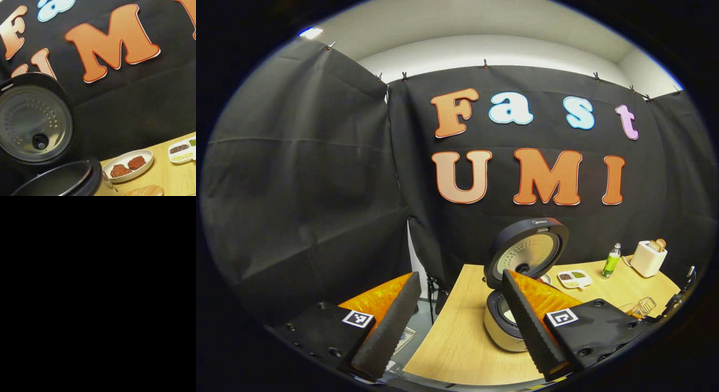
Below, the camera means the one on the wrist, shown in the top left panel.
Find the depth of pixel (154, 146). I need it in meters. It's 0.76 m away.
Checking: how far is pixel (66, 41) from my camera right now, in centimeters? Pixel (66, 41) sits about 89 cm away.
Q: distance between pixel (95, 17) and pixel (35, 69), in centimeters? I get 43 cm.
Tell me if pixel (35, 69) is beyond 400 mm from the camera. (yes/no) yes
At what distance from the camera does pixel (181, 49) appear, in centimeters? About 72 cm from the camera.
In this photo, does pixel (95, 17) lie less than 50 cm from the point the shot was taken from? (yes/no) no
